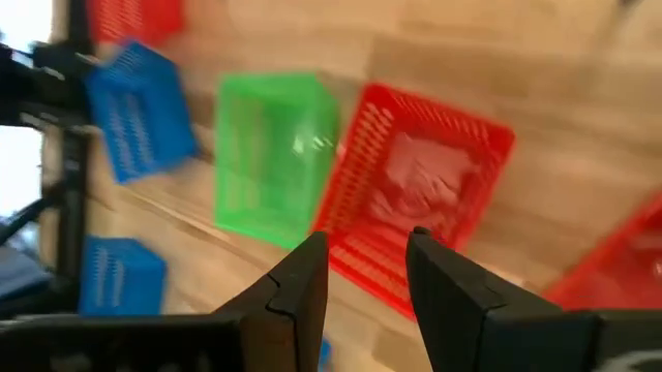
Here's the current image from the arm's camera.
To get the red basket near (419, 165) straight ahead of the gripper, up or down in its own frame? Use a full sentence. For pointing at the red basket near (419, 165), the required vertical shift in the gripper frame is down.
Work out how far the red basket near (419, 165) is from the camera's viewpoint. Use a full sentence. From where the picture was taken, the red basket near (419, 165) is about 11.7 inches away.
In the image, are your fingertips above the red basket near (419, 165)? No.
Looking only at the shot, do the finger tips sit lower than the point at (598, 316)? No.
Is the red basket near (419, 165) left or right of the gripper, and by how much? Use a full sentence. The TCP must translate sideways to align with the red basket near (419, 165), by 2.5 inches right.
